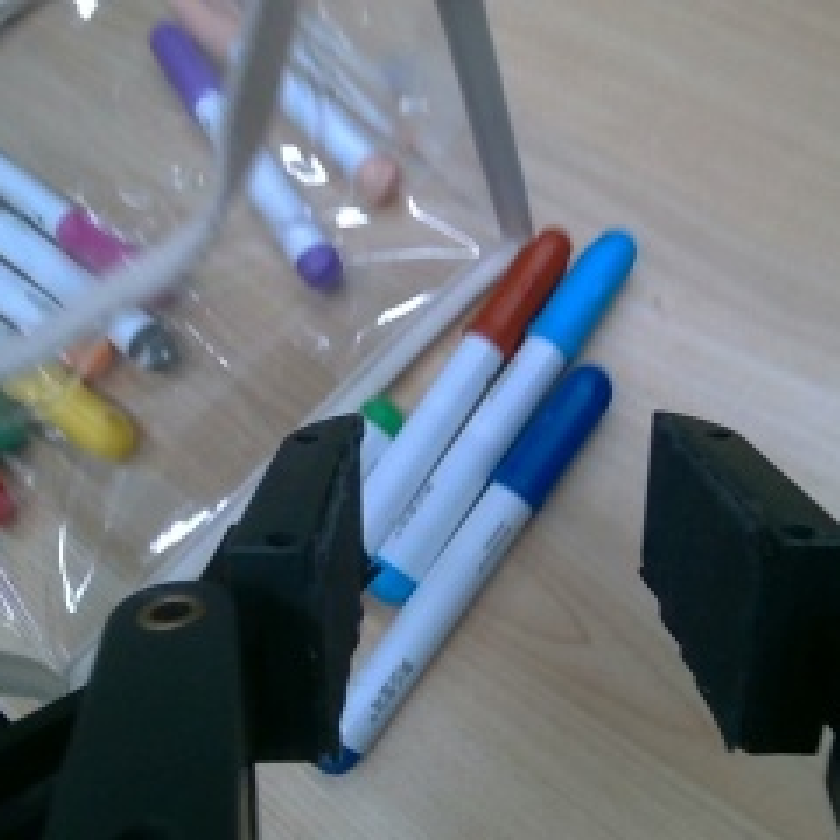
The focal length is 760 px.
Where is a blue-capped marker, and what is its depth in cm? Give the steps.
Location: (572, 316)
Edges: (376, 596), (625, 237)
Apparent span = √((625 − 376)² + (596 − 237)²) = 437 px
Actual span ≈ 13.3 cm
Depth = focal length × actual span ÷ apparent span = 760 × 13.3 ÷ 437 = 23.1 cm
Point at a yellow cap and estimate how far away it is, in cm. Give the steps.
Location: (92, 421)
Edges: (23, 375), (132, 451)
Apparent span = √((132 − 23)² + (451 − 375)²) = 133 px
Actual span ≈ 4.5 cm
Depth = focal length × actual span ÷ apparent span = 760 × 4.5 ÷ 133 = 25.7 cm
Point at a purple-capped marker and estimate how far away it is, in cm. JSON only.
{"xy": [190, 71], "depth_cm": 27.9}
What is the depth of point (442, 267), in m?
0.257
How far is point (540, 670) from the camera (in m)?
0.213
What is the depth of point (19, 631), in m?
0.231
